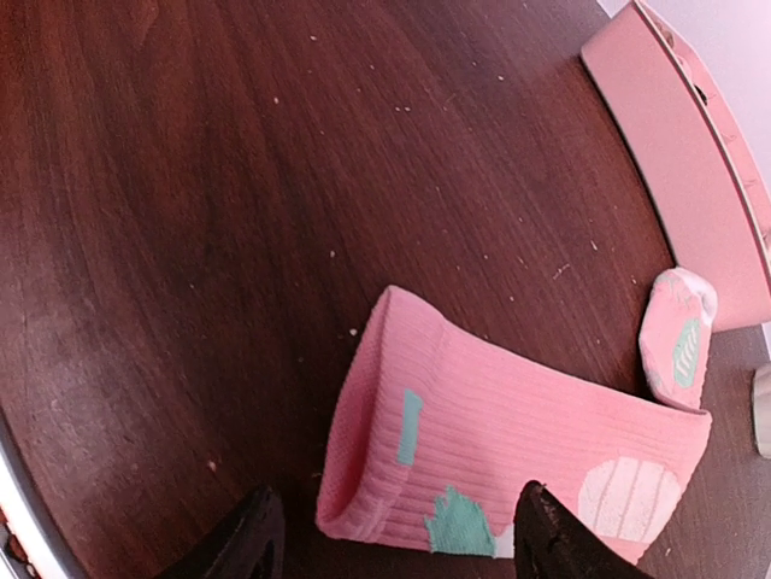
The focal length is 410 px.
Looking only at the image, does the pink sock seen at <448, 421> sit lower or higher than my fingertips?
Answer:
The pink sock seen at <448, 421> is higher in the image.
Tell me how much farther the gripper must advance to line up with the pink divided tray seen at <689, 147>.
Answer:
Around 0.210 meters to go.
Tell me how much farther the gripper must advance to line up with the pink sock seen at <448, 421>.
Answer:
Around 0.047 meters to go.
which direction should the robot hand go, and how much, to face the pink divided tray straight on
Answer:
Slide 0.231 meters right and 0.087 meters up.
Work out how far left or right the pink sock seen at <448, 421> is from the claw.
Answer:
I'd say 0.019 meters right.
